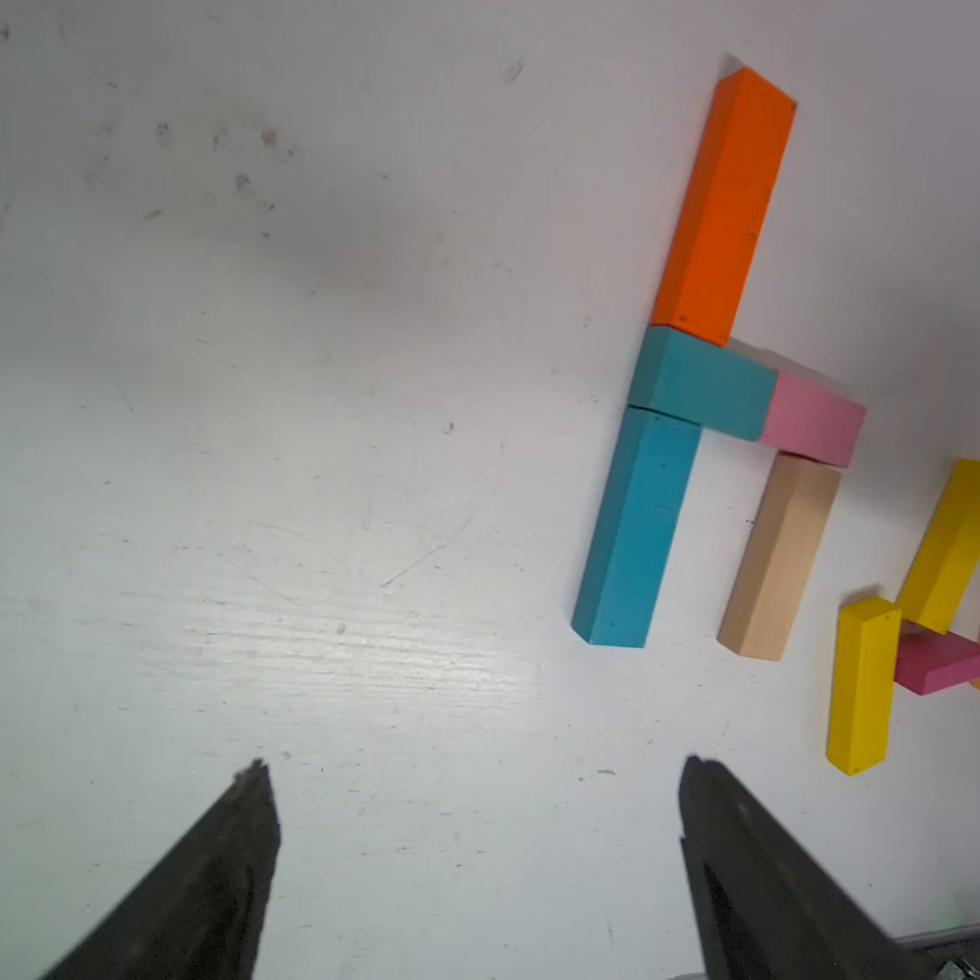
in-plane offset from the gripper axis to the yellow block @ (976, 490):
0.262 m to the right, 0.054 m down
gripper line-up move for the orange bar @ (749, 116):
0.095 m to the right, 0.105 m up
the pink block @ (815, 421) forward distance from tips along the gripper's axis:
0.166 m
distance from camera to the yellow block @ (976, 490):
0.299 m
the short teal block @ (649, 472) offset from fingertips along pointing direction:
0.131 m
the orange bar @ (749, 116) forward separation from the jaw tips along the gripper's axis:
0.174 m
